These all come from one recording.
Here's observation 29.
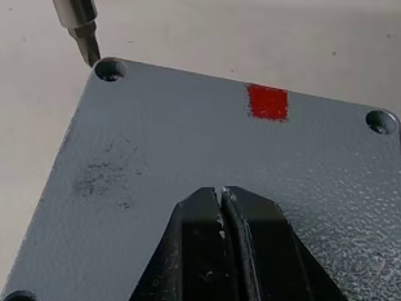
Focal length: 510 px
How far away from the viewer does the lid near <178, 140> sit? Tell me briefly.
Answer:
The lid near <178, 140> is at a depth of 11.5 cm.
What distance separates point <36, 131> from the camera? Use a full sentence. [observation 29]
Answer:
From where the picture was taken, point <36, 131> is about 18.1 cm away.
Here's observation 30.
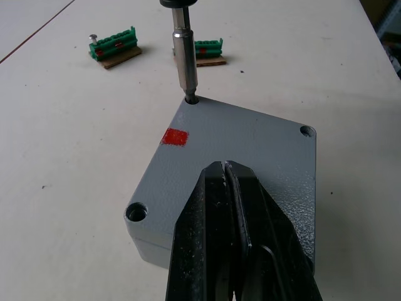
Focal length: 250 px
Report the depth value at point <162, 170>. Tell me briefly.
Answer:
Point <162, 170> has a depth from the camera of 10.5 cm.
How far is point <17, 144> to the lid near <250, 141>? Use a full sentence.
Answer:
The segment joining point <17, 144> and the lid near <250, 141> has a length of 16.3 cm.
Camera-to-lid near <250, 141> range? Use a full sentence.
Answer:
The distance between the lens and the lid near <250, 141> is 11.7 cm.
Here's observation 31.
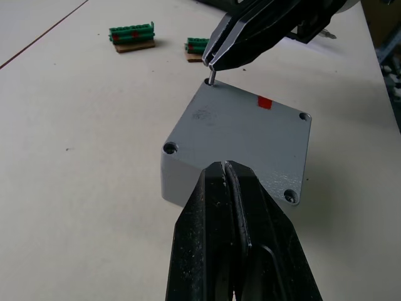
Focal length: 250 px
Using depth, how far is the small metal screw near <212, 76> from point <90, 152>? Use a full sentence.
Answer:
The estimated distance from point <90, 152> to the small metal screw near <212, 76> is 10.9 cm.
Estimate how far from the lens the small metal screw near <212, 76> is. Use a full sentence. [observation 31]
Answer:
Seen from the camera, the small metal screw near <212, 76> lies at a depth of 16.1 cm.
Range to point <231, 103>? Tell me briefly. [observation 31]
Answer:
The depth of point <231, 103> is 15.8 cm.
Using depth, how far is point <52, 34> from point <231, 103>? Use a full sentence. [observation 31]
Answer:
Point <231, 103> lies at a distance from point <52, 34> of about 23.0 cm.
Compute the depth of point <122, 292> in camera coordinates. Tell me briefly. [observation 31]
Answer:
Point <122, 292> has a depth from the camera of 14.0 cm.
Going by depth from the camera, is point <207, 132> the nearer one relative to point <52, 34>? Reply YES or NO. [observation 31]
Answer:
YES.
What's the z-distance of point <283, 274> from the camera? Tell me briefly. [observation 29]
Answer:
Point <283, 274> lies at roughly 7.2 cm from the camera.
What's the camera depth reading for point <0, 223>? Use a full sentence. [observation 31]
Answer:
Seen from the camera, point <0, 223> lies at a depth of 15.2 cm.
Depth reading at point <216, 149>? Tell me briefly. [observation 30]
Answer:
Looking through the camera, point <216, 149> is about 11.2 cm away.
